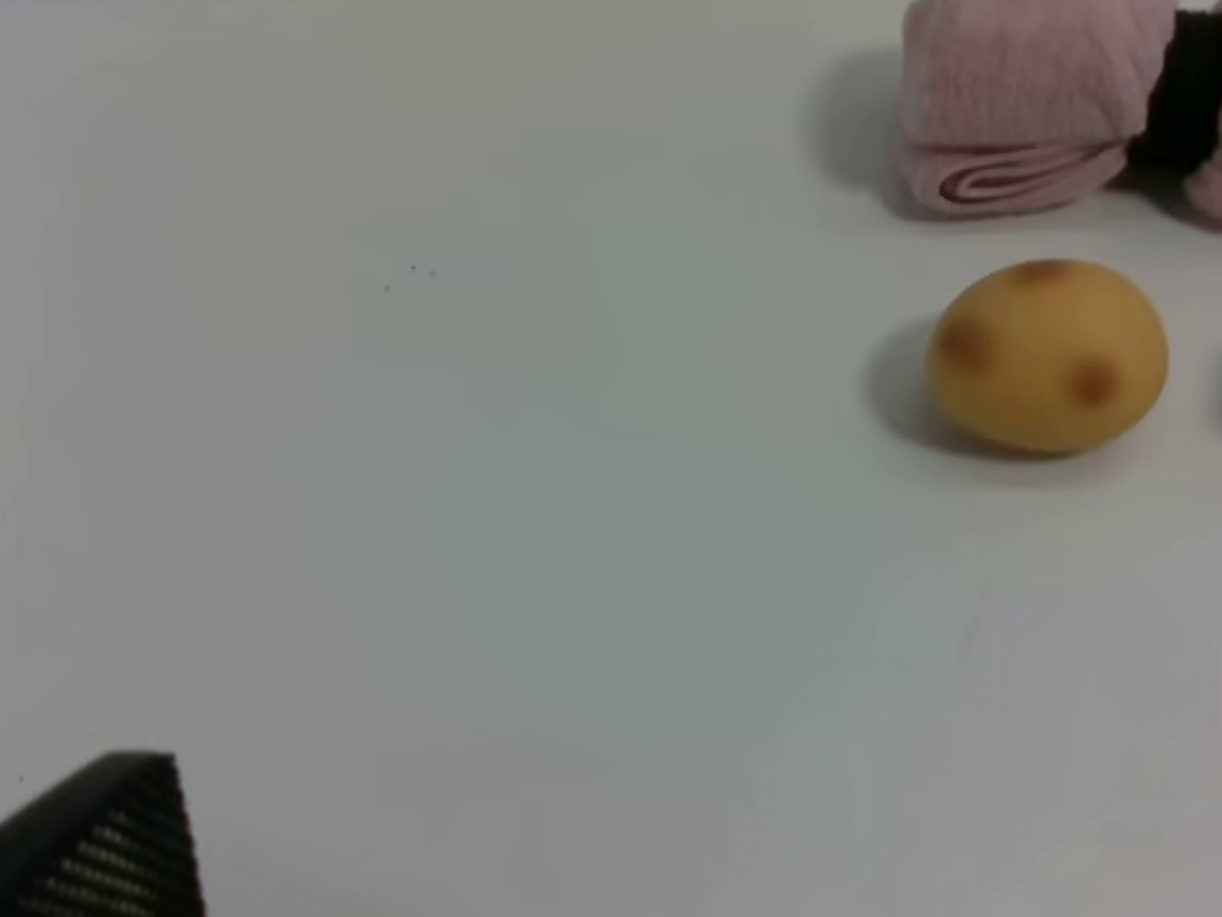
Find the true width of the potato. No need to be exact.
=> Roughly 3 inches
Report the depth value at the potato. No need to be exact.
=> Roughly 17 inches
